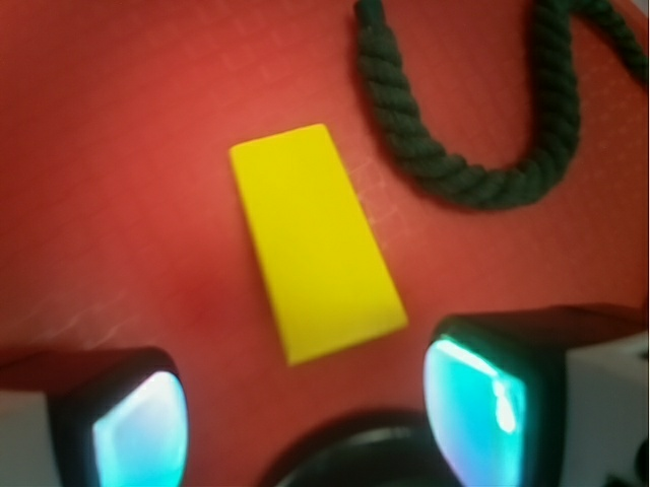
How far apart, point to point, are the yellow wedge near 312,239 and point 74,73? Use cm. Round it.
8

Which sits closer to the camera, the yellow wedge near 312,239 or point 412,299, in this frame?
yellow wedge near 312,239

In this photo, does point 320,18 lie less than 20 cm from the point the shot was taken from?
Yes

Checking: how far is point 85,309 from my camera right now? Use cm. Round it.
9

